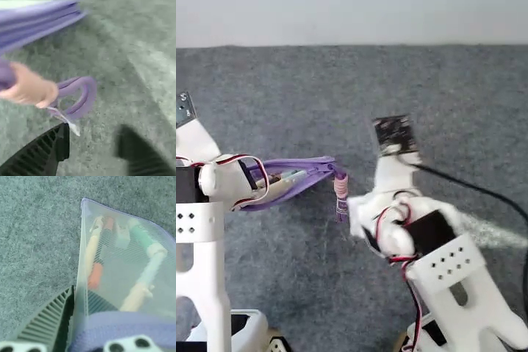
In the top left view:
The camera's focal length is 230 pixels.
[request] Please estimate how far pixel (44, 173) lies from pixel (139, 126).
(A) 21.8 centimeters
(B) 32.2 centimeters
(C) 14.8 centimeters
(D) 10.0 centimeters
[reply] C
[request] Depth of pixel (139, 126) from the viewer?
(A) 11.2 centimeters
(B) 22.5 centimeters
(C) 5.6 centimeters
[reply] B
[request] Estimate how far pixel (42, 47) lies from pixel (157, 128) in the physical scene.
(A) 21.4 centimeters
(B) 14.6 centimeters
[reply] B
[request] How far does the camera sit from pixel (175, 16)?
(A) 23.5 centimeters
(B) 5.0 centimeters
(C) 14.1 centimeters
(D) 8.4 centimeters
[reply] A
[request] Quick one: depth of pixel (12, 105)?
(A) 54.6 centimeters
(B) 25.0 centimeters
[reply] B
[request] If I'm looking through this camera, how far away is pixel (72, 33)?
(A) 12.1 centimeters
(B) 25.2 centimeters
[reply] B
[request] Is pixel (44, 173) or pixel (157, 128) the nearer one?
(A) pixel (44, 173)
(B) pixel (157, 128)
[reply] A
